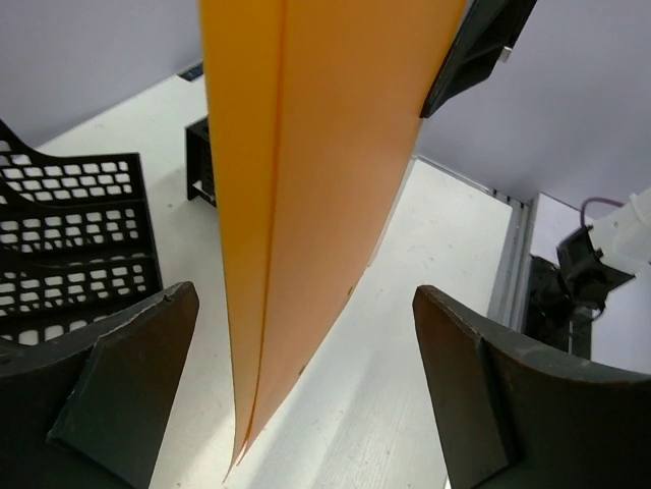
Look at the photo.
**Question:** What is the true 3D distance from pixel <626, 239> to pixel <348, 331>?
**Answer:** 35.3cm

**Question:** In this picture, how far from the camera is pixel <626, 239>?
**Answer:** 47.3cm

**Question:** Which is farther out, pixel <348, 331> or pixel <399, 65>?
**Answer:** pixel <348, 331>

